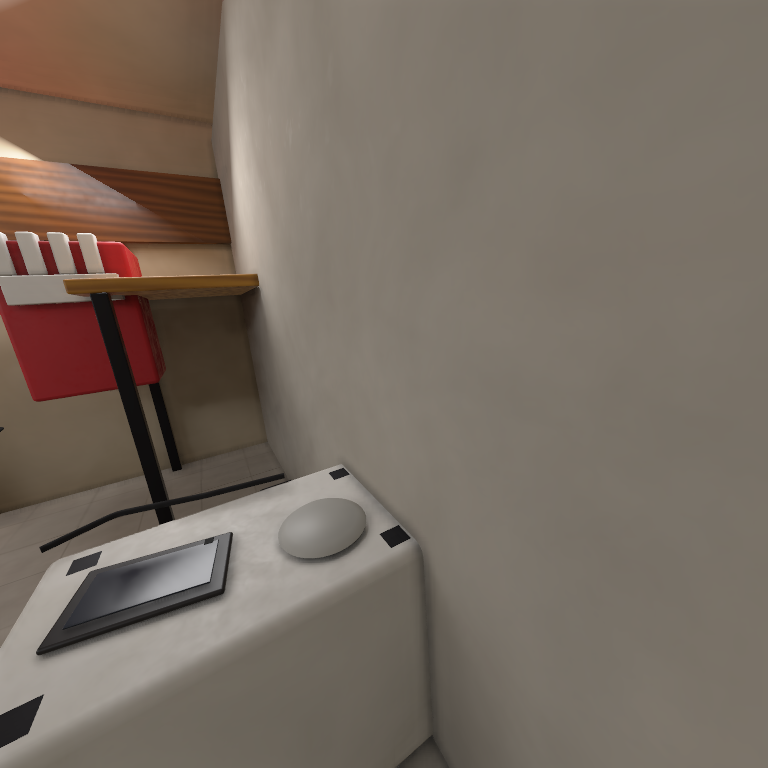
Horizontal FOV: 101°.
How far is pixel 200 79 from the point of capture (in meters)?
1.704

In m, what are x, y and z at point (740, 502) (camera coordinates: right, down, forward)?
(0.253, 0.084, 0.225)

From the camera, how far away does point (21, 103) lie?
168.8 centimetres

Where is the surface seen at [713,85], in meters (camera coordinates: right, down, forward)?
(0.207, -0.187, 0.199)

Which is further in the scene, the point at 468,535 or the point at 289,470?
the point at 289,470

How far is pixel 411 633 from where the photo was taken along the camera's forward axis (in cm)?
68.1

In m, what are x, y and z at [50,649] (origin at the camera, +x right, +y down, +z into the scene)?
(-0.523, 0.417, 0.496)

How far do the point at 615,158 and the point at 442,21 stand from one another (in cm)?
28.8

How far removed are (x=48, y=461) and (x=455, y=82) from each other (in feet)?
9.432

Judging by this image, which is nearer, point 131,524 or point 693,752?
point 693,752

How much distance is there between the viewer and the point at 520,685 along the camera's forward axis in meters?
0.469

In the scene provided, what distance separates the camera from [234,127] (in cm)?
142.2

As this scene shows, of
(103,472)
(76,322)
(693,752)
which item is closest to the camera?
(693,752)

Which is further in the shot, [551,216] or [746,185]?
[551,216]

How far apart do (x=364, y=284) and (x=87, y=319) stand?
1.634 metres

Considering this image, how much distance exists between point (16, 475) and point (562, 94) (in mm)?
3042

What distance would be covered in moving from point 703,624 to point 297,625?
1.752 ft

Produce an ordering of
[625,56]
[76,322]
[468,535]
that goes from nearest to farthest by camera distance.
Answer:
1. [625,56]
2. [468,535]
3. [76,322]

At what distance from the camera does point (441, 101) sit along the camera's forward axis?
1.267 ft

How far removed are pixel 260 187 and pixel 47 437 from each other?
2103mm

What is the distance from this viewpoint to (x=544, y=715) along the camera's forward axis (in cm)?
43.8

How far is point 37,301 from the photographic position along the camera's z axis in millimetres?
1394

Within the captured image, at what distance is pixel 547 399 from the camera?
340mm
